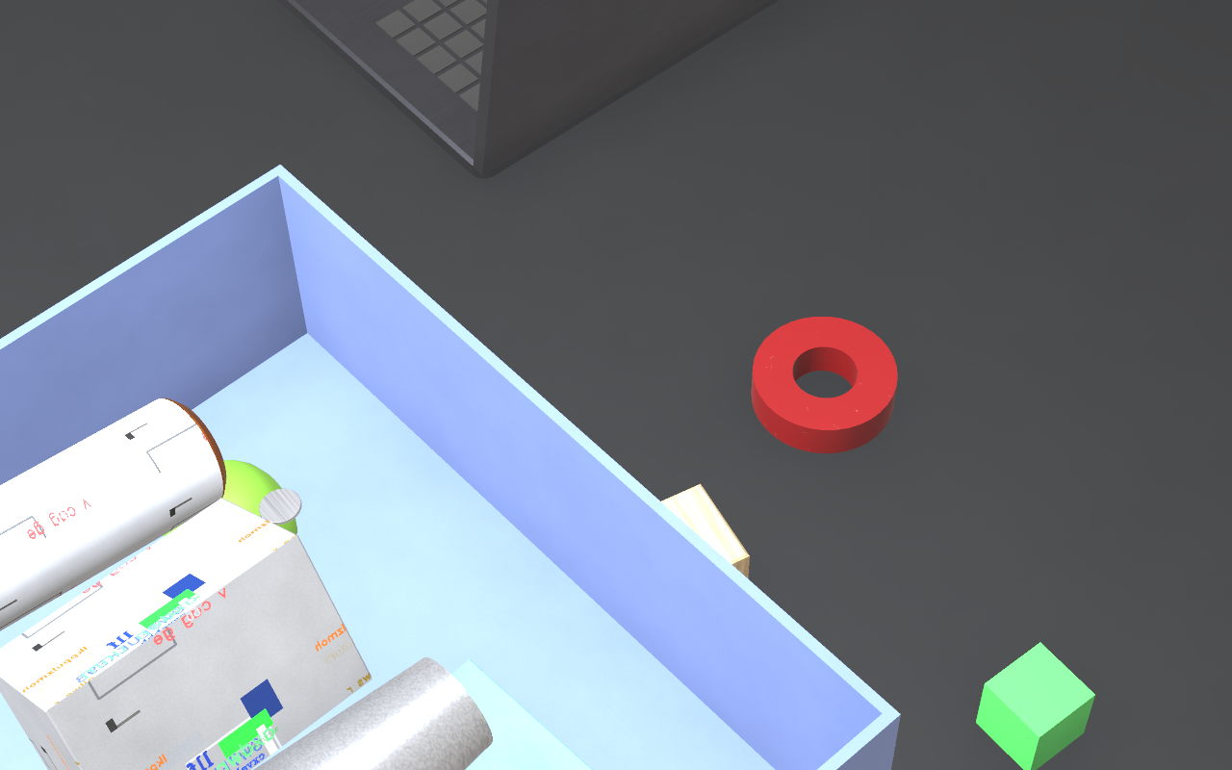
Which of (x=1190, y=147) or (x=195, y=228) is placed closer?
(x=195, y=228)

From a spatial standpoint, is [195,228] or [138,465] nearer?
[138,465]

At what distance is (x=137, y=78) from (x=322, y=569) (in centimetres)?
35.5

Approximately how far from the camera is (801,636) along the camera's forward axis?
92.3 centimetres

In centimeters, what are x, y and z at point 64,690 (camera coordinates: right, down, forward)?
(-21.1, 11.7, 88.4)

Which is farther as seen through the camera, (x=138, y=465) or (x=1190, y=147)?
(x=1190, y=147)

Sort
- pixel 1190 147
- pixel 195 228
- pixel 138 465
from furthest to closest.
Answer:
pixel 1190 147 > pixel 195 228 > pixel 138 465

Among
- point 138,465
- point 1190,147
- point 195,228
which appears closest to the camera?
point 138,465

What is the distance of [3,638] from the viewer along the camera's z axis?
1.06 meters

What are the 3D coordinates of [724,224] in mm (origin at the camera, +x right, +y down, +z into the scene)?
(57, -85, 1219)

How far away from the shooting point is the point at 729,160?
1.25 m

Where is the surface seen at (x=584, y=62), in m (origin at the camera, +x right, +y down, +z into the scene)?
(-0.016, -0.170, 1.213)

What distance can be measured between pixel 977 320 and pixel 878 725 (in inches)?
13.15

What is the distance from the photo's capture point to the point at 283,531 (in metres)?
0.93

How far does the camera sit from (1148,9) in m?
1.32

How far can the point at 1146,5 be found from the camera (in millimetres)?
1318

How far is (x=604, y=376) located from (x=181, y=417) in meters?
0.24

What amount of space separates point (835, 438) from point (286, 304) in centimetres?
28.0

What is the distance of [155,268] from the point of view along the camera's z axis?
1059mm

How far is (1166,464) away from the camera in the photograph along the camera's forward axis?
3.676 ft

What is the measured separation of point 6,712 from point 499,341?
0.30 m

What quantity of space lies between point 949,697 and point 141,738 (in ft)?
1.20

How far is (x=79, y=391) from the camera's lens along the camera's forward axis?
1.07 m
